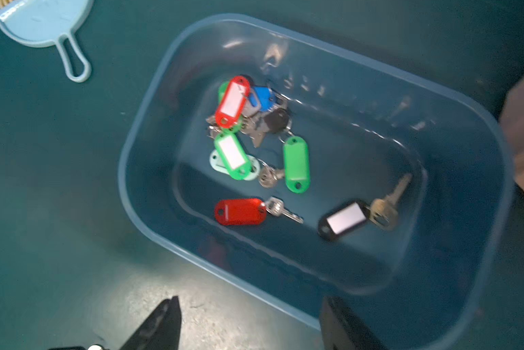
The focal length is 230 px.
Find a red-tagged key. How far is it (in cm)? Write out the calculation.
Location: (235, 211)
Opposite edges: (214, 212), (266, 211)
Span in pixels = √((266 − 214)² + (212 − 211)²) = 52 px
Actual span ≈ 5.0 cm
Depth = focal length × actual span ÷ span in pixels = 230 × 5.0 ÷ 52 = 22.1 cm
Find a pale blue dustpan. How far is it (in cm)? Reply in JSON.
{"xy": [41, 19], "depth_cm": 25.8}
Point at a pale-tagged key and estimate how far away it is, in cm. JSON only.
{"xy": [382, 207], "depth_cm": 20.6}
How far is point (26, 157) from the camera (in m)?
0.248
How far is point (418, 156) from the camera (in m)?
0.209
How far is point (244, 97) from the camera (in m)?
0.218
